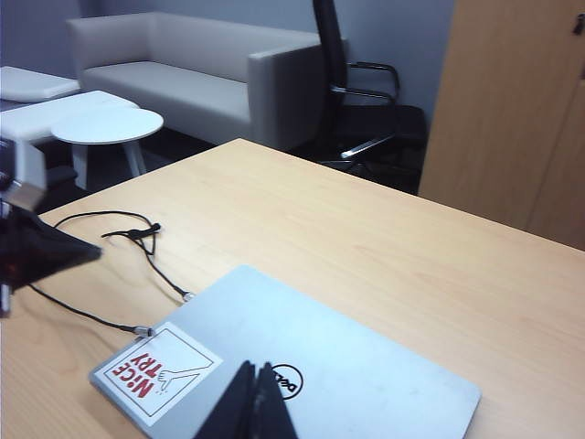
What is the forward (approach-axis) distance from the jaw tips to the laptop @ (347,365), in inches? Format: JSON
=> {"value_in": 8.9}
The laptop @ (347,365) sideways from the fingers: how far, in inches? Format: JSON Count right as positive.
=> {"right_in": 2.2}
